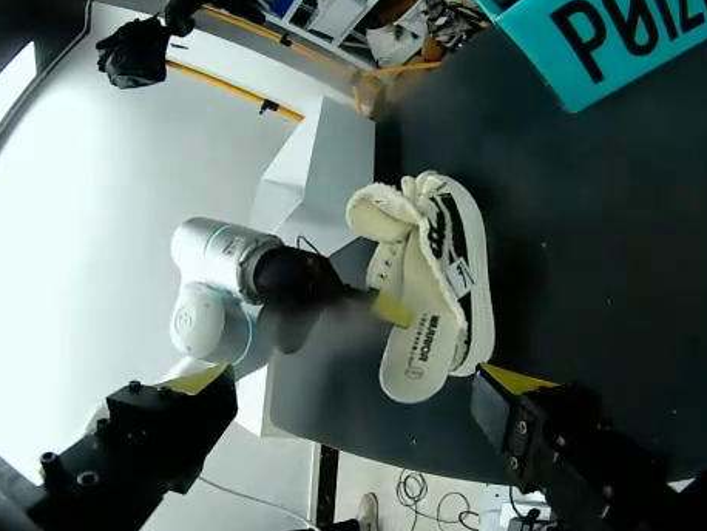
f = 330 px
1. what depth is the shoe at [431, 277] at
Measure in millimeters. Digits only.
321
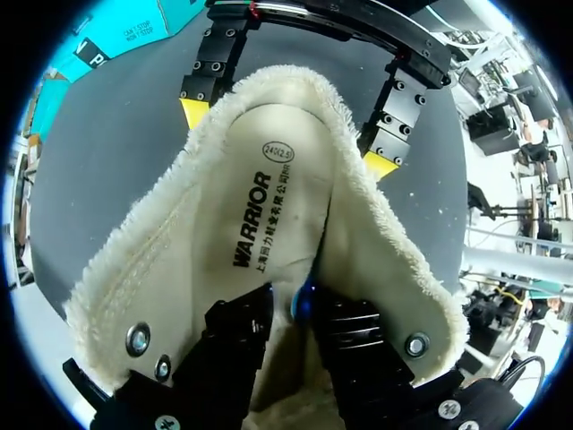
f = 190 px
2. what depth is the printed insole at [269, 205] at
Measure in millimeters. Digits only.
100
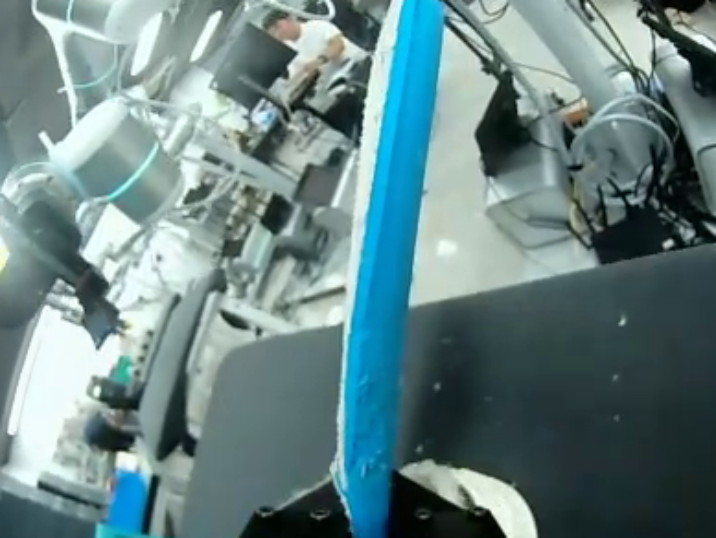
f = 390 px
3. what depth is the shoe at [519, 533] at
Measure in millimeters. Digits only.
138
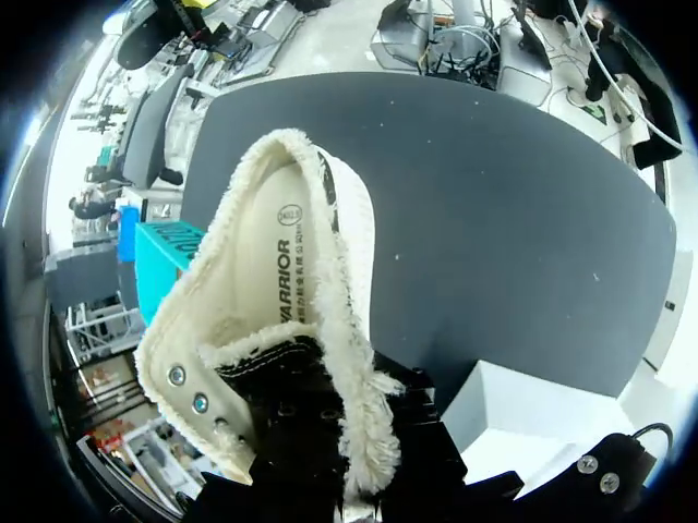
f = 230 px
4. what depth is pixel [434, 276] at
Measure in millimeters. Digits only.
295
